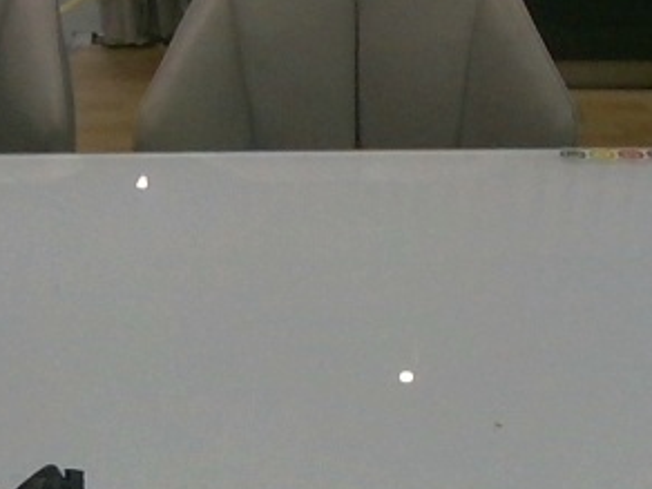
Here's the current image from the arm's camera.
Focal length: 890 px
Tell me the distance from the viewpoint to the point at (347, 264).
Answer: Looks like 69.7 centimeters.
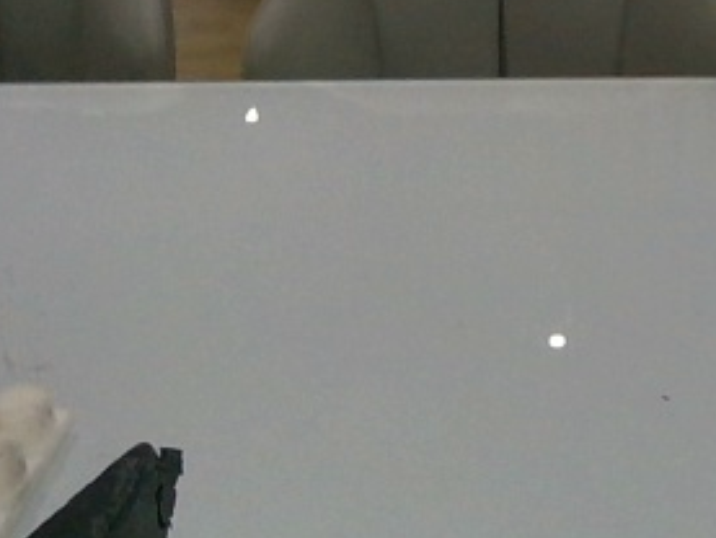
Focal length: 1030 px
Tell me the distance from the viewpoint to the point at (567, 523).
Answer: Looks like 44.5 centimeters.
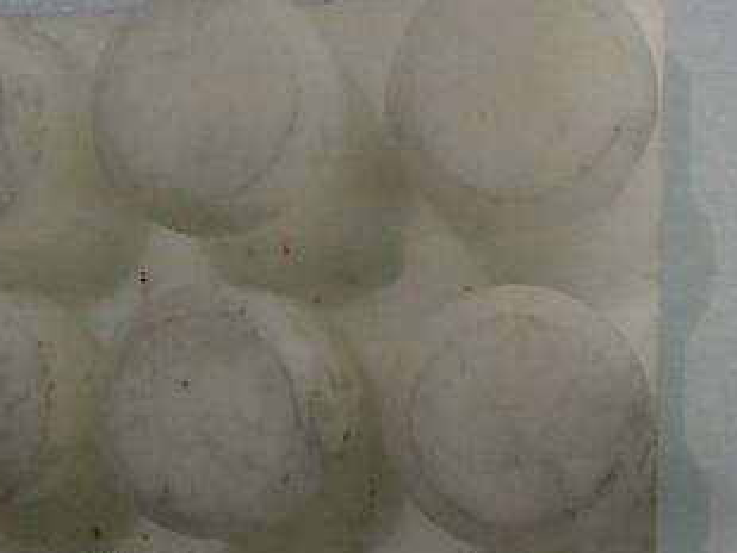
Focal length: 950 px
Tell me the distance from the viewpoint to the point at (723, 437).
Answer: Looks like 12.6 centimeters.
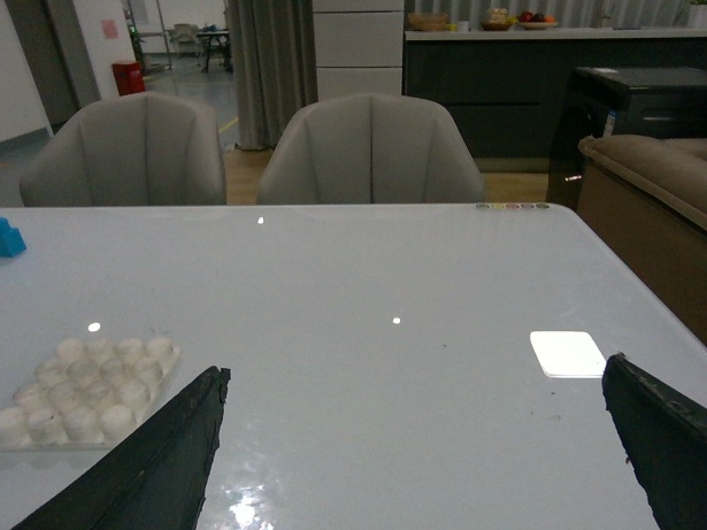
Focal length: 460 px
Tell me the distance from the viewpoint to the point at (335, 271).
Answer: Looks like 67.6 centimeters.
